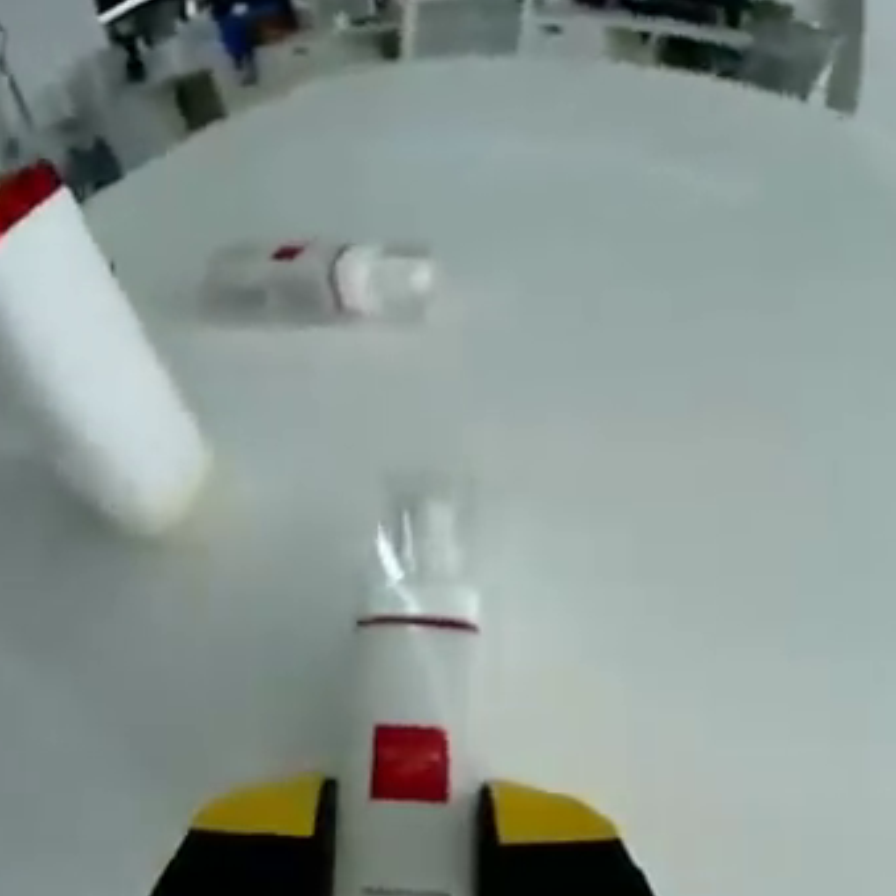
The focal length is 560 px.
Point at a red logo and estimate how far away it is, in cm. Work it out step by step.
Pixel: (410, 754)
Opposite edges: (373, 763), (448, 763)
Apparent size = 448 − 373 = 75 px
True size ≈ 1.4 cm
Depth = focal length × true size ÷ apparent size = 560 × 1.4 ÷ 75 = 10.5 cm
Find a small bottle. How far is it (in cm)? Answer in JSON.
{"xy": [305, 284], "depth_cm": 23.6}
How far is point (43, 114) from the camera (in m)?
2.19
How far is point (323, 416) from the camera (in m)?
0.21
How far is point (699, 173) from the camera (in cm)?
31.6
